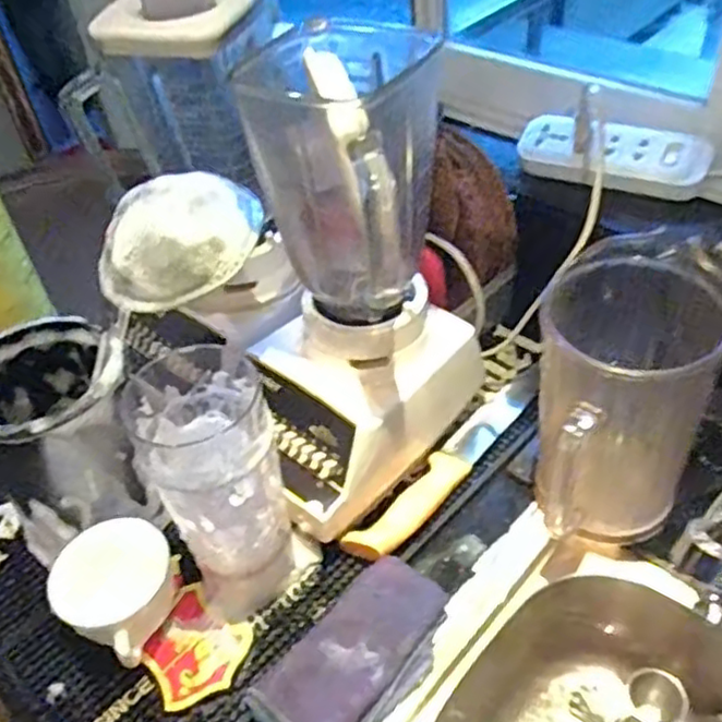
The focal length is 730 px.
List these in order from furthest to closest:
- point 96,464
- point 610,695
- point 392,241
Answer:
point 610,695 > point 96,464 > point 392,241

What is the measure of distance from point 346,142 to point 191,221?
141 millimetres

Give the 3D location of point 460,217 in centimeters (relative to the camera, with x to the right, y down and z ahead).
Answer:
(9.5, -13.6, 68.9)

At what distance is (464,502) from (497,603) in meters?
0.10

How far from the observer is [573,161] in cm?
69.7

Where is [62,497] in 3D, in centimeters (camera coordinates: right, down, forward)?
(-23.3, 10.7, 56.7)

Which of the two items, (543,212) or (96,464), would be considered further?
(543,212)

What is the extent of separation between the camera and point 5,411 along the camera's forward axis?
60.9 cm

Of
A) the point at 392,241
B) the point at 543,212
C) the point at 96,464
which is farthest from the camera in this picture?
the point at 543,212

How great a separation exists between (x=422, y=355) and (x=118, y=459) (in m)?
0.26

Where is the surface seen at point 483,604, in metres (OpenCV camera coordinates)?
(0.097, 0.194, 0.577)

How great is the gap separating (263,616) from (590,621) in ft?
0.92

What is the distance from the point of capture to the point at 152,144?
598mm

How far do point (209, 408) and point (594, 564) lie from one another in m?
0.34

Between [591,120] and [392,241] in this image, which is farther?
[591,120]

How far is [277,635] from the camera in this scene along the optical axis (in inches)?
22.43

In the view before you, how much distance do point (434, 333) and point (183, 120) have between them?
0.26 m

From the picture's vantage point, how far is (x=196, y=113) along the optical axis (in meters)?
0.56

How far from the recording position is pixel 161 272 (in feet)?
1.71

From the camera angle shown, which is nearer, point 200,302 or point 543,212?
point 200,302

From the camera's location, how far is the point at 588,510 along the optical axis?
1.924 feet

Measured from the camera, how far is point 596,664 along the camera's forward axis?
65.9 centimetres

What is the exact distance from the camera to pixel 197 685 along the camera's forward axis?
1.786 ft
